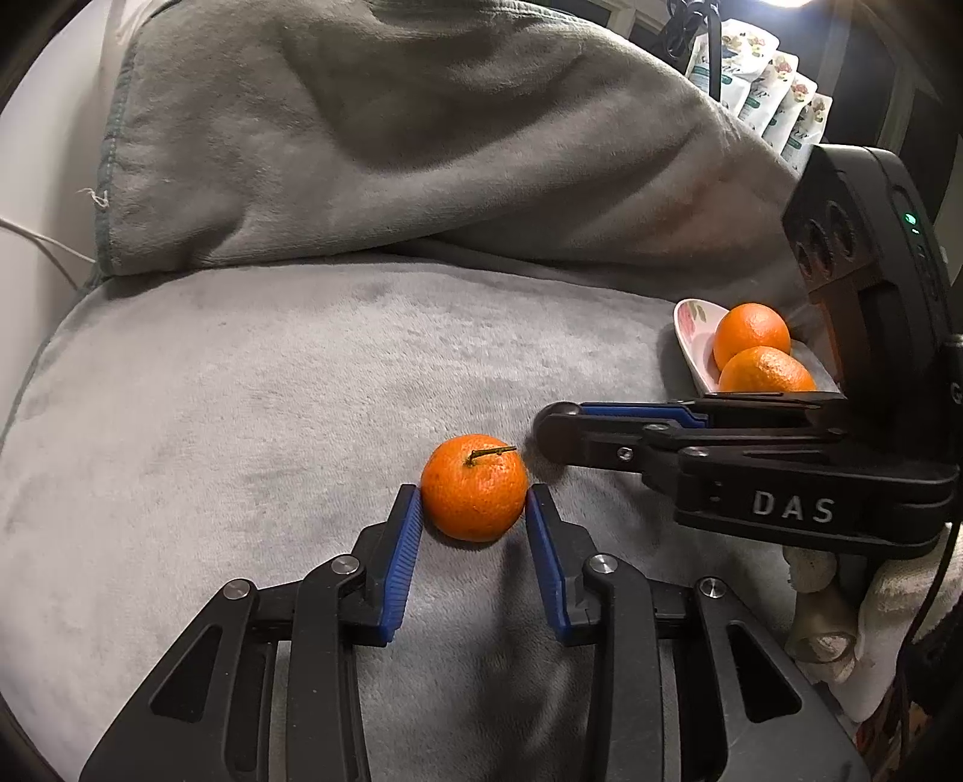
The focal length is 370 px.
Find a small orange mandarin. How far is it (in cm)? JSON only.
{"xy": [473, 488], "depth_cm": 11.0}
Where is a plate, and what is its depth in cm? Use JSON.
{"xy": [692, 328], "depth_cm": 23.8}
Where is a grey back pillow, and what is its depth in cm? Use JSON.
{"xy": [390, 151], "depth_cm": 18.0}
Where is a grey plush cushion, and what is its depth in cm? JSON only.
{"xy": [240, 391], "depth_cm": 13.8}
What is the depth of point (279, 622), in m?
0.062
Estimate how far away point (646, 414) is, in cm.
13.5
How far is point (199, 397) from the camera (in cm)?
13.0
